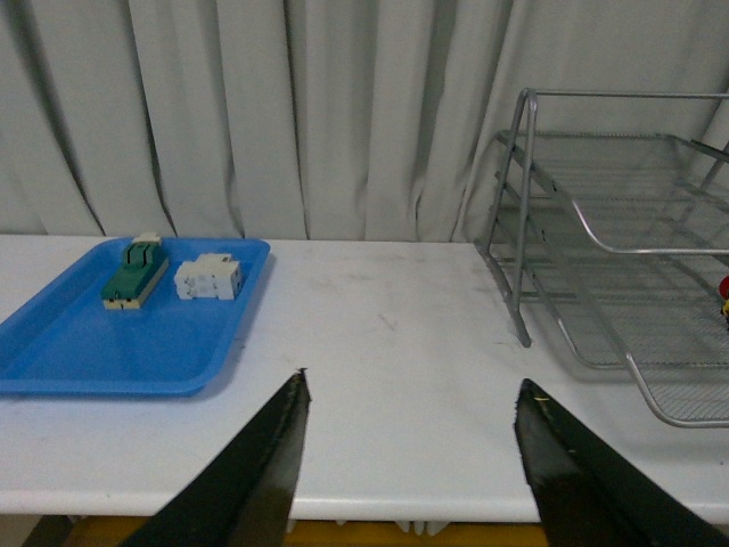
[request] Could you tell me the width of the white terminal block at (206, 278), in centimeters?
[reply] About 8.5 centimeters, judging by the image.
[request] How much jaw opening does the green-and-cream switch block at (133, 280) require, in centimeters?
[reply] I'd estimate 5.6 centimeters.
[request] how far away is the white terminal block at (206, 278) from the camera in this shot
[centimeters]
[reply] Around 58.6 centimeters.
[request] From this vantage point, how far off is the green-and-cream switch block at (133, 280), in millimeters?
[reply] Its depth is about 586 millimeters.
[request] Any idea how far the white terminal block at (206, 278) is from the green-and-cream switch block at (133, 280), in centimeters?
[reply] Close to 9.5 centimeters.
